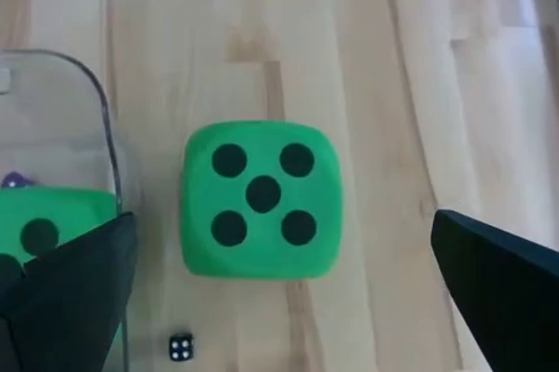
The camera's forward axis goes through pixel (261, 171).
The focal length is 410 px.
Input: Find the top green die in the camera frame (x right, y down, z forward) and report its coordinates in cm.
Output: (0.3, 1.4, 19.3)
